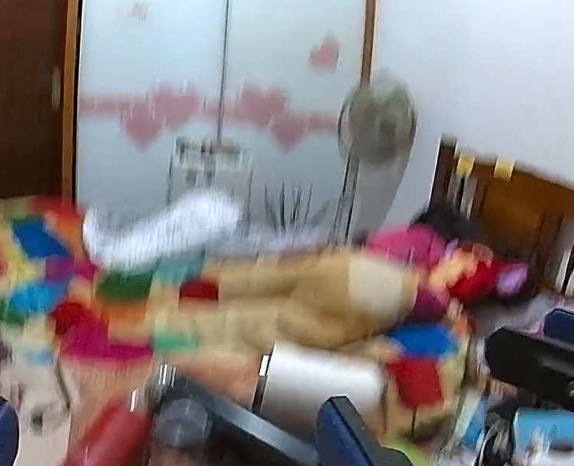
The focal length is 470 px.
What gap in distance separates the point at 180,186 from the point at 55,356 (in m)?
1.40

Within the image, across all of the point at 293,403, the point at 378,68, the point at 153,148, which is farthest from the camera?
the point at 378,68

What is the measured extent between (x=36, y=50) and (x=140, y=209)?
122.5 cm

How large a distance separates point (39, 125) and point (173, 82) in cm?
98.4

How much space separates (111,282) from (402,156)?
168.6 cm

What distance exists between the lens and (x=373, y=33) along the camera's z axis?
2.42 m

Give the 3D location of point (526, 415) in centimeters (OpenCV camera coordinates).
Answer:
(51.9, 34.6, 82.7)

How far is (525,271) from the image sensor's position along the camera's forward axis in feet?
3.98

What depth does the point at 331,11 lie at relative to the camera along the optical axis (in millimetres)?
2320

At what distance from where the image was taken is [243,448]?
417 millimetres

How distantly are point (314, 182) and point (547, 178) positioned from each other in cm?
139.5

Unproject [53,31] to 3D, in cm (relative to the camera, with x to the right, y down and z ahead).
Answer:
(-130.4, -125.2, 235.9)

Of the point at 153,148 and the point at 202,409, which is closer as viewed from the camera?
the point at 202,409

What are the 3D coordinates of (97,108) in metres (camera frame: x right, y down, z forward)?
(-0.884, -0.624, 2.079)

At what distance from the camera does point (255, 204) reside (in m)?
2.47

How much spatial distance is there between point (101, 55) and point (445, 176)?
5.370ft

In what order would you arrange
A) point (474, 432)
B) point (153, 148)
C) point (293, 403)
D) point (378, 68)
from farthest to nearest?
point (378, 68) → point (153, 148) → point (474, 432) → point (293, 403)

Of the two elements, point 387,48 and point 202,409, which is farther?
point 387,48

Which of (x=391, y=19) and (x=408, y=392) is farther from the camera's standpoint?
(x=391, y=19)

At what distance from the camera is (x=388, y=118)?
201.0 cm

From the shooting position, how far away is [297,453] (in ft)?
1.34

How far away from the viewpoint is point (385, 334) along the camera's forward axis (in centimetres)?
93.5

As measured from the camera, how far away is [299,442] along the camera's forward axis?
0.42 m
